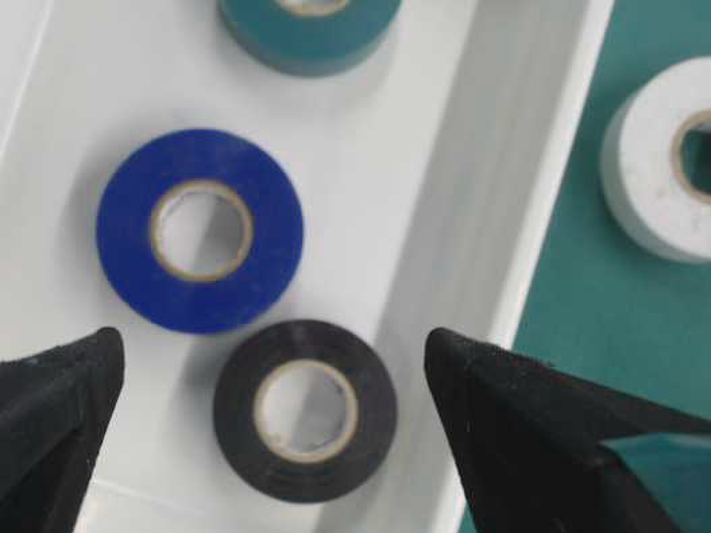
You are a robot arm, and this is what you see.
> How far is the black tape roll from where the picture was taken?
30.6 centimeters
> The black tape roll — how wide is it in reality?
6.5 centimeters
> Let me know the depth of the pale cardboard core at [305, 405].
32.4 centimeters
